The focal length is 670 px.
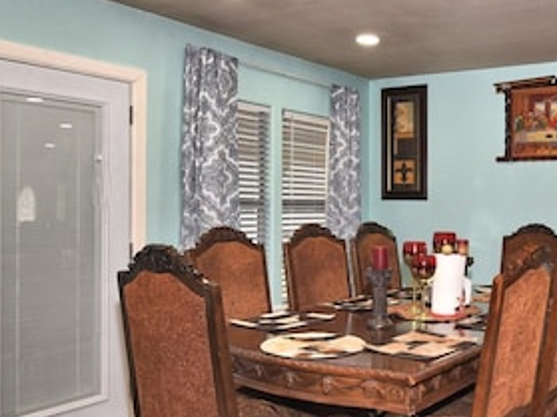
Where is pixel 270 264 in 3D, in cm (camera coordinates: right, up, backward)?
(-4, -40, -494)

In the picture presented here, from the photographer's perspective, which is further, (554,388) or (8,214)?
(8,214)

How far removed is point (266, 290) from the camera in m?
3.51

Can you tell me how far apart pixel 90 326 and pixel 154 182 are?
859 millimetres

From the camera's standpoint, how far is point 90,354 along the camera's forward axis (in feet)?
12.8

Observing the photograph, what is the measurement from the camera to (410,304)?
3267mm

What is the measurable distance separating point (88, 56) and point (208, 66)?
2.41ft

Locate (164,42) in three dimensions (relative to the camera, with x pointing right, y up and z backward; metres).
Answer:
(-0.65, 0.99, -4.11)

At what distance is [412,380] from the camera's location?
6.50ft

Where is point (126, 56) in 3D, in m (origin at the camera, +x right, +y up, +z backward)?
(-0.82, 0.85, -3.93)

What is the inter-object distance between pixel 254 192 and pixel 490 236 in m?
1.88

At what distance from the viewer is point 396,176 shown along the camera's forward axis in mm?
5638

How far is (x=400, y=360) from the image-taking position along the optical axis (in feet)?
7.15

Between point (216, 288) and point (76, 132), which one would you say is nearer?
point (216, 288)

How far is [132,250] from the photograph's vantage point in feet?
13.1

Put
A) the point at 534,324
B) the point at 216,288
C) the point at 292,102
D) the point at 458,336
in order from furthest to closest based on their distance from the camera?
the point at 292,102
the point at 458,336
the point at 534,324
the point at 216,288

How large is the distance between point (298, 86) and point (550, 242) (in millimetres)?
2257

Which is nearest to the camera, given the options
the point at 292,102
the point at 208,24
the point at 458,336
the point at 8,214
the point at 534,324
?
the point at 534,324

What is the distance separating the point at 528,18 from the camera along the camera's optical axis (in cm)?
361

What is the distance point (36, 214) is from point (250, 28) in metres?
1.64

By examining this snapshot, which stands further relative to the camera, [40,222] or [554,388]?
[40,222]

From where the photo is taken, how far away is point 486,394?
6.48 ft

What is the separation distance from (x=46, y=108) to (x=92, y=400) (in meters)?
1.57
